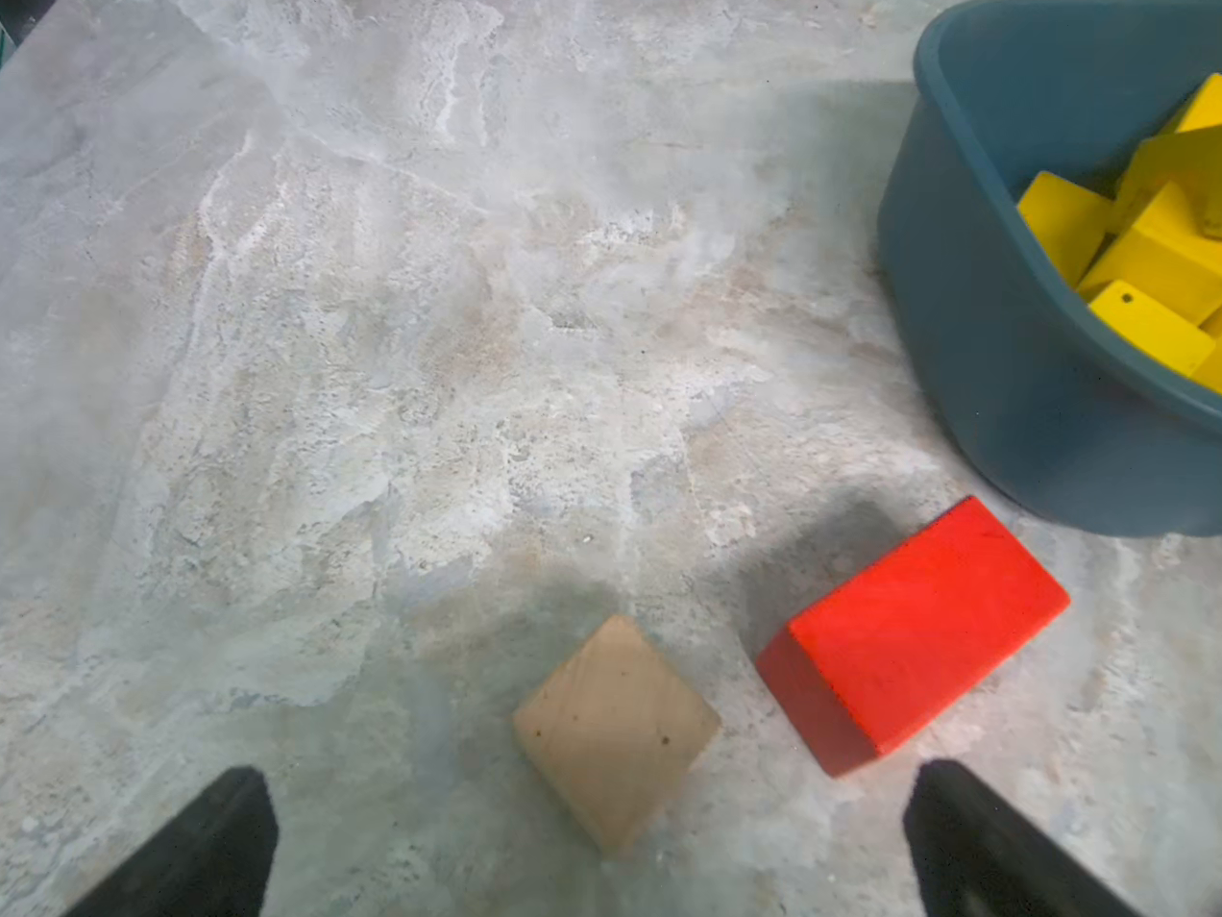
Which way, right or left in the camera's view, would the red block seen at 913,629 move if kicked on the side turned toward the plain wooden cube seen at 613,730?
=> right
Would a block dropped immediately to the image-right of the red block seen at 913,629 crowd the space between the red block seen at 913,629 and the plain wooden cube seen at 613,730?
=> no
